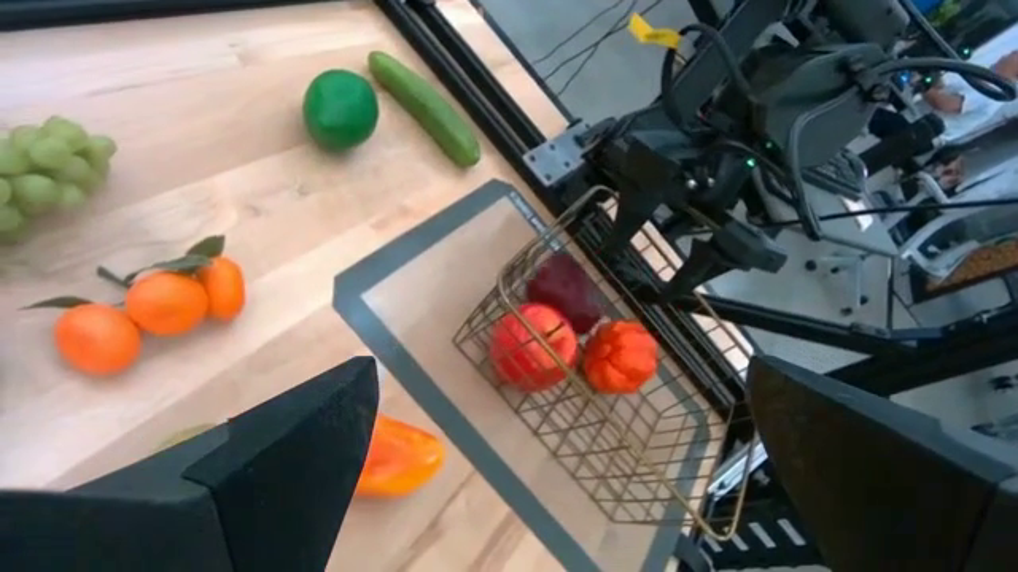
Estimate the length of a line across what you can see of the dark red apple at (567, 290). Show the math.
Actual span ≈ 7.7 cm
Edge pixels: (538, 270), (600, 312)
Span in the image = √((600 − 538)² + (312 − 270)²) = 75 px
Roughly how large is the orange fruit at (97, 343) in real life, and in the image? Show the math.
Actual span ≈ 4.1 cm
Edge pixels: (97, 304), (97, 374)
Span in the image = 374 − 304 = 70 px
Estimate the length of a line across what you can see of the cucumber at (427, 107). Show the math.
Actual span ≈ 16.3 cm
Edge pixels: (374, 51), (478, 160)
Span in the image = √((478 − 374)² + (160 − 51)²) = 151 px
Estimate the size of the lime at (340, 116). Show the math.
Actual span ≈ 7.2 cm
Edge pixels: (340, 70), (340, 150)
Span in the image = 150 − 70 = 80 px
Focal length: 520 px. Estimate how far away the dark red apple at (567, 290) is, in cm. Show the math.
Distance from the camera = focal length × actual span / span in the image = 520 × 7.7 / 75 = 53.4 cm
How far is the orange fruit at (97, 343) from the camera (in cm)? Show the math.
Distance from the camera = focal length × actual span / span in the image = 520 × 4.1 / 70 = 30.5 cm
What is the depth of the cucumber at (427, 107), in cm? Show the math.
Distance from the camera = focal length × actual span / span in the image = 520 × 16.3 / 151 = 56.1 cm
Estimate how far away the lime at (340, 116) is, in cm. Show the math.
Distance from the camera = focal length × actual span / span in the image = 520 × 7.2 / 80 = 46.8 cm
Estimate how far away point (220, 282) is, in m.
0.348
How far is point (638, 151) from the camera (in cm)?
41.6
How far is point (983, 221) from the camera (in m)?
2.772
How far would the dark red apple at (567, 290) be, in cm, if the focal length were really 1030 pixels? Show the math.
Distance from the camera = focal length × actual span / span in the image = 1030 × 7.7 / 75 = 105.7 cm
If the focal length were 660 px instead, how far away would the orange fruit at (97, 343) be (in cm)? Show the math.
Distance from the camera = focal length × actual span / span in the image = 660 × 4.1 / 70 = 38.7 cm
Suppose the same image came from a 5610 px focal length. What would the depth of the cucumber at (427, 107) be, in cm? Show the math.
Distance from the camera = focal length × actual span / span in the image = 5610 × 16.3 / 151 = 605.6 cm
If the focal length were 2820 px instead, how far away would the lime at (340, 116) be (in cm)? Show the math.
Distance from the camera = focal length × actual span / span in the image = 2820 × 7.2 / 80 = 253.8 cm
